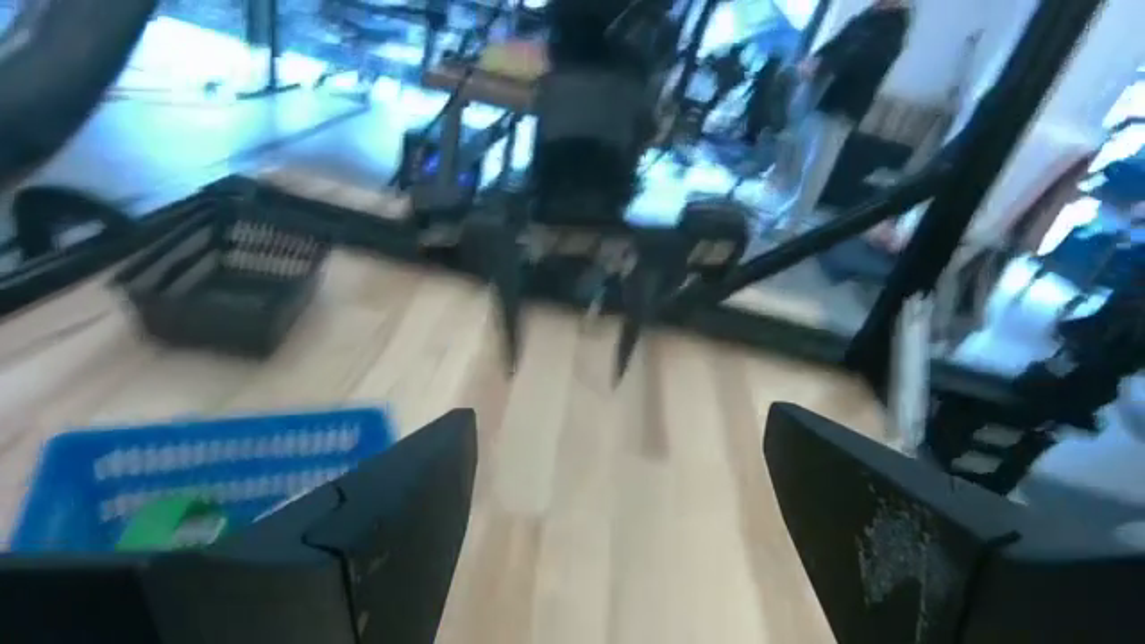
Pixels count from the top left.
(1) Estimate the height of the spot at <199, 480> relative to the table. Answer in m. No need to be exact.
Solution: 0.03
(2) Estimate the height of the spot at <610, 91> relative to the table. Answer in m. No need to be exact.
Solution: 0.25
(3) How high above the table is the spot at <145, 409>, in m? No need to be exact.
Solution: 0.00
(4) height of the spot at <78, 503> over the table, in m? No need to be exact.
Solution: 0.04
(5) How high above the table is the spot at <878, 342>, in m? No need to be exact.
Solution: 0.04
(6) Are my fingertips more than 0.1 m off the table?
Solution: Yes
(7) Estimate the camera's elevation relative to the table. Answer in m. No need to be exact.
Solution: 0.29
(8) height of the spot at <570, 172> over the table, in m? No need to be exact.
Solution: 0.21
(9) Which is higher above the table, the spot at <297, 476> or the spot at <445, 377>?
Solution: spot at <297, 476>
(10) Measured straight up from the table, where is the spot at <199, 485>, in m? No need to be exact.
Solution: 0.03
